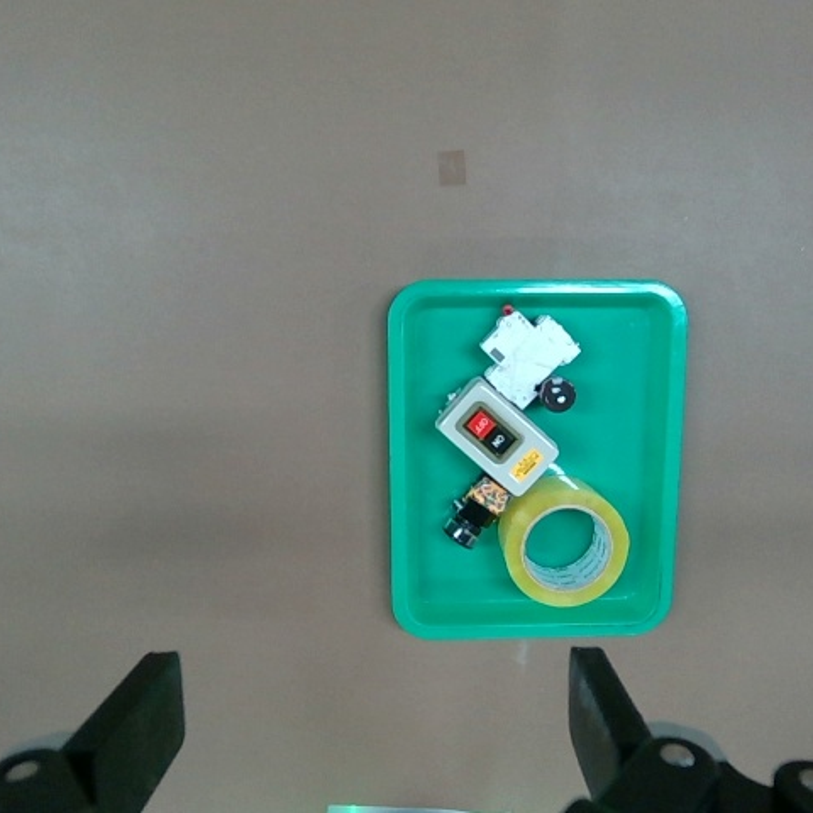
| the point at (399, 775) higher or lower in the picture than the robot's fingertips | lower |
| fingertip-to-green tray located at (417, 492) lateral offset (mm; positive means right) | 7 |
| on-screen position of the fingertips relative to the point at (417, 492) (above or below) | below |
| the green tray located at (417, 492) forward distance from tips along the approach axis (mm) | 447 |
